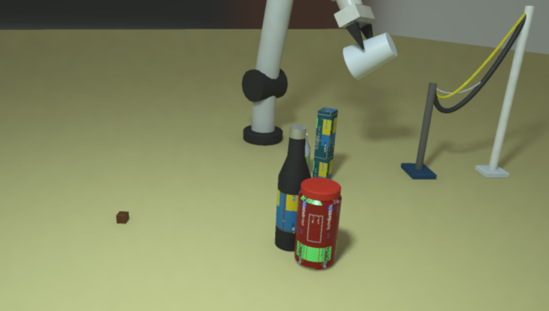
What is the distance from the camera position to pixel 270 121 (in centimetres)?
137.8

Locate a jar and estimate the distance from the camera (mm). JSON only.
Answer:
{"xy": [317, 223], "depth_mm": 722}

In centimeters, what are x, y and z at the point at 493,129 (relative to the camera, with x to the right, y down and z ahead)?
(83.9, -9.8, 167.3)

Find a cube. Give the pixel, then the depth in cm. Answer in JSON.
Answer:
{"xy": [122, 217], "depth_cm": 87.2}

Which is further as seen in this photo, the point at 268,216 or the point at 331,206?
the point at 268,216

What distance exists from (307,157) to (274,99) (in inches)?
12.41

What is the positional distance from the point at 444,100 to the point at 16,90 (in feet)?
6.49

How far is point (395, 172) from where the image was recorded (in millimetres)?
1208

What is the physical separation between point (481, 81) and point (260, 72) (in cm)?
60.7

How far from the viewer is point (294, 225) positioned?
79.1 centimetres

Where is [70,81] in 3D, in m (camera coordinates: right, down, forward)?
(-1.007, -0.366, 2.162)

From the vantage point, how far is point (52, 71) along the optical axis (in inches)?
93.77

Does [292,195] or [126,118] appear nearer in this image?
[292,195]

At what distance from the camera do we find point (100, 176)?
3.581 feet

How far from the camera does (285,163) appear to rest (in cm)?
77.3

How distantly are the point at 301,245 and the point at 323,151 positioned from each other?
375 millimetres

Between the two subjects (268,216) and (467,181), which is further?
(467,181)

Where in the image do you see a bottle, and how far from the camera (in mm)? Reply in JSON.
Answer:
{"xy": [291, 188], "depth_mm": 767}

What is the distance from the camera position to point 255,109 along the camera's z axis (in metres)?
1.37

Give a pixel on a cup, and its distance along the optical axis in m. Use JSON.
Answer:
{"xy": [369, 55], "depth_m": 1.044}

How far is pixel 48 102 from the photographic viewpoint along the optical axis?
1760 mm
